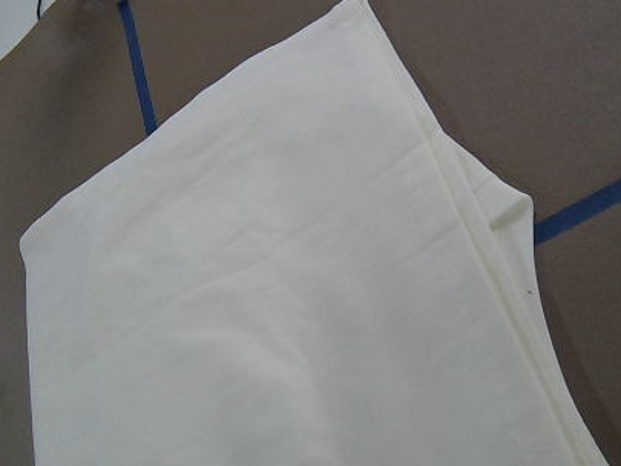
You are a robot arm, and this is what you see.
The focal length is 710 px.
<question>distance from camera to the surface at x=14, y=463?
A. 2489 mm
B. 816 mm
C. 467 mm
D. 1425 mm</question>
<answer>C. 467 mm</answer>
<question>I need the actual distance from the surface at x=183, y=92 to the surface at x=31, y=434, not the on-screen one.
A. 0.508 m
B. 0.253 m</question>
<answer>B. 0.253 m</answer>
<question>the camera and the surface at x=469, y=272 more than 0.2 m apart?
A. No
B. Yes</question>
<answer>B. Yes</answer>
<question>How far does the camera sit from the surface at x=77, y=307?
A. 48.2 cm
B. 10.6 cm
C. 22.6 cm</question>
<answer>A. 48.2 cm</answer>
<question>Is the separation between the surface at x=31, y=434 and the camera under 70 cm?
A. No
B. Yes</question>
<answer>B. Yes</answer>
